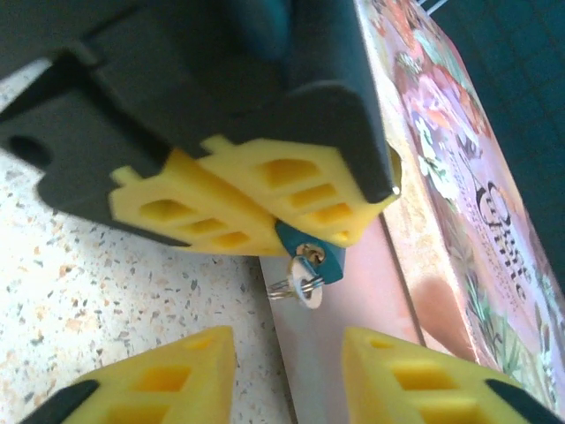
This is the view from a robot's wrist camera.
how much do we translate the arm in the plane perpendicular to the gripper's axis to target the padlock near [311, 253]
0.6 centimeters to the right; 2.3 centimeters up
I need to line up with the key near [305, 288]. How far sideways?
0.4 centimeters to the right
Robot, how far forward along the gripper's axis is the padlock near [311, 253] from your fingertips?
0.9 centimeters
